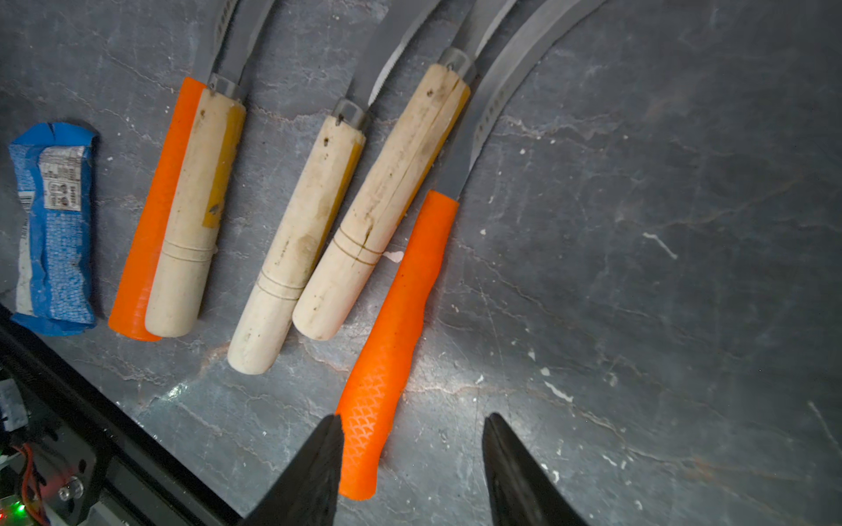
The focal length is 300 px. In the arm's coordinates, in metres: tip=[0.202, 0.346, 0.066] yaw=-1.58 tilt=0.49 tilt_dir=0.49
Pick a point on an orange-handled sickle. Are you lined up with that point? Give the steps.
Orange-handled sickle: at (378, 378)
Spot straight below the gripper: (442, 367)
Error right in the image ≈ -0.028 m
Error up in the image ≈ -0.002 m
Image right, in the arm's axes = (cos(yaw), sin(yaw)) = (cos(-1.58), sin(-1.58)) = (-0.009, -1.000)
Image up, in the arm's axes = (-sin(yaw), cos(yaw)) = (1.000, -0.009)
Move = error right × image right + error up × image up = -0.028 × (-0.009, -1.000) + (-0.002) × (1.000, -0.009) = (-0.002, 0.028) m
Target = tip + move = (0.202, 0.346) + (-0.002, 0.028) = (0.200, 0.374) m
Distance to move = √((-0.002)² + 0.028²) = 0.028 m
Lined up (within 0.02 m)? 0.028 ≥ 0.02, so no
